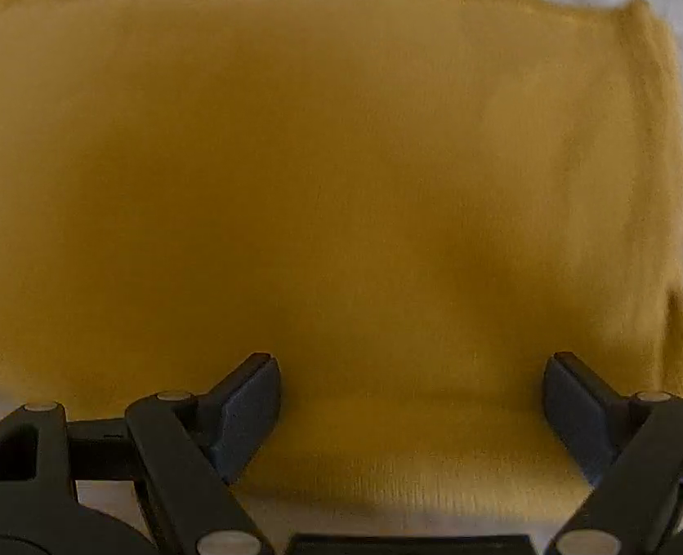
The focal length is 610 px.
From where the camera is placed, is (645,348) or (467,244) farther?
(467,244)

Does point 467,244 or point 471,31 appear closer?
point 467,244

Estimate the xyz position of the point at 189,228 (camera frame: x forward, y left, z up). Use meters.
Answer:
(0.175, 0.045, 0.014)

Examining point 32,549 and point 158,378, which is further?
point 158,378

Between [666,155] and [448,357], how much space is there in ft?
0.349

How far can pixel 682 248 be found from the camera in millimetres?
156

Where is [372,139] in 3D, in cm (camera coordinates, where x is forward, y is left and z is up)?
(19.1, -1.0, 4.4)

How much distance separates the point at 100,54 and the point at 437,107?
0.514ft

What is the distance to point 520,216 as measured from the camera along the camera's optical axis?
0.167 m

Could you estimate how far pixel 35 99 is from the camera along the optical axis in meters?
0.233

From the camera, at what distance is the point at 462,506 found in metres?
0.119

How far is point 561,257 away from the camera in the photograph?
157 mm

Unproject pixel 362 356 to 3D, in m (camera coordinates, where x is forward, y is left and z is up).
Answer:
(0.144, -0.005, -0.019)

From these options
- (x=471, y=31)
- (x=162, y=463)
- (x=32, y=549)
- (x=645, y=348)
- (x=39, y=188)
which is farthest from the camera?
(x=471, y=31)

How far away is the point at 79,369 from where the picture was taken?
14.7 cm

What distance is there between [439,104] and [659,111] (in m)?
0.081

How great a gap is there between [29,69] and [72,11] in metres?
0.055

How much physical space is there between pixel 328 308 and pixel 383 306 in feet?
0.046

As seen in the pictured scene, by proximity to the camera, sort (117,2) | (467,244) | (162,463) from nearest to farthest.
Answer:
(162,463)
(467,244)
(117,2)

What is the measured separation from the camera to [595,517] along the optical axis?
0.061 meters

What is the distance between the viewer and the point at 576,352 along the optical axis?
0.139 meters

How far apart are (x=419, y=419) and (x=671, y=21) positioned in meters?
0.240

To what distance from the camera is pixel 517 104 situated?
198 millimetres
